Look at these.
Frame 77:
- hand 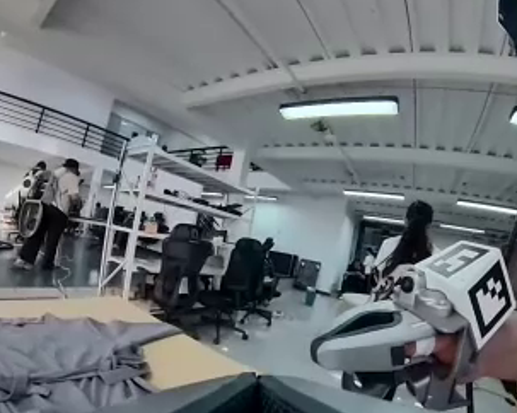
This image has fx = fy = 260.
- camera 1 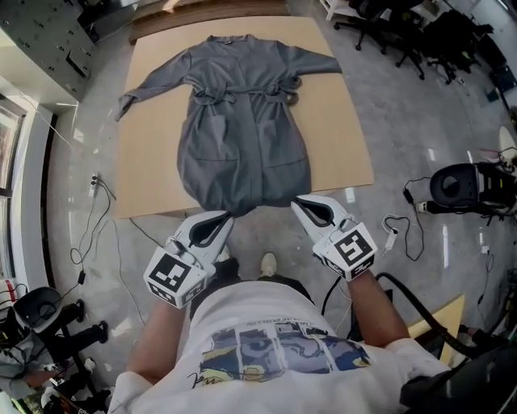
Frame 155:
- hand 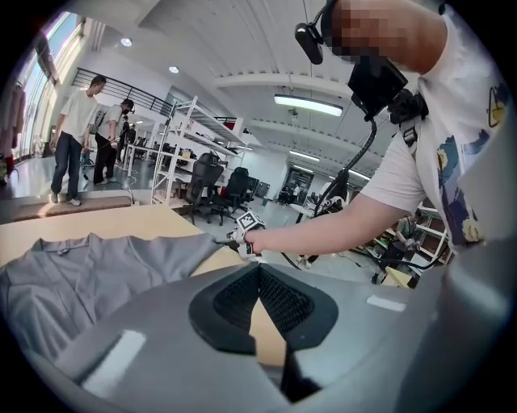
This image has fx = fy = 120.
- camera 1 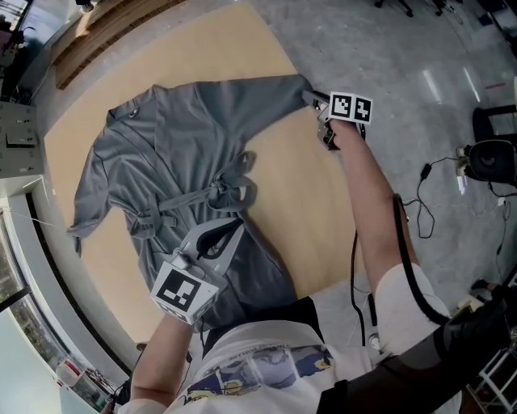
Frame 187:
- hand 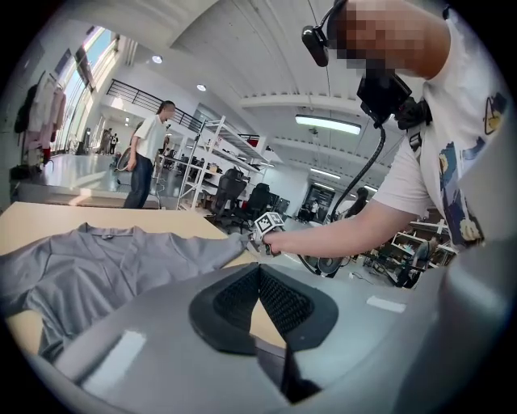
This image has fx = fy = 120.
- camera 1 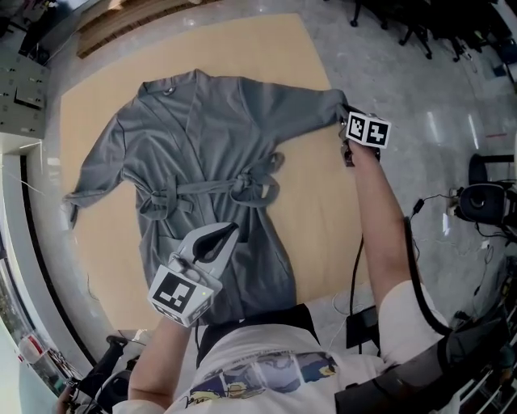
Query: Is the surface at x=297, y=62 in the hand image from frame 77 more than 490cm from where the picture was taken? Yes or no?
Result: no
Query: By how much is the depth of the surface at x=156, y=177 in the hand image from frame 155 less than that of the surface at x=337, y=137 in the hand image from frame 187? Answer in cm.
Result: 61cm
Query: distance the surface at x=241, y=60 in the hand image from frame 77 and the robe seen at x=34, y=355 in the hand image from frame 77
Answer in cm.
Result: 287cm
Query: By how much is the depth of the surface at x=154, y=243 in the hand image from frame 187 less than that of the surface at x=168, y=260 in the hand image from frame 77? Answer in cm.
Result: 187cm
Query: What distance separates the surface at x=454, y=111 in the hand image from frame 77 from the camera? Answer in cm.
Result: 244cm
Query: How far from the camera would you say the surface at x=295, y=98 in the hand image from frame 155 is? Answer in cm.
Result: 159cm
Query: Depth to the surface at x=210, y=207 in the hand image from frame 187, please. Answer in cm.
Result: 190cm
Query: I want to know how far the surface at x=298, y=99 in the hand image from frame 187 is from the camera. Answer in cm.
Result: 169cm
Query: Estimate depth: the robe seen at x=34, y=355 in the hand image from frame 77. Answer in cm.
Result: 42cm
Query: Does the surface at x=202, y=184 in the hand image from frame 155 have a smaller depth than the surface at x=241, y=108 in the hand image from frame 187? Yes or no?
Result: yes
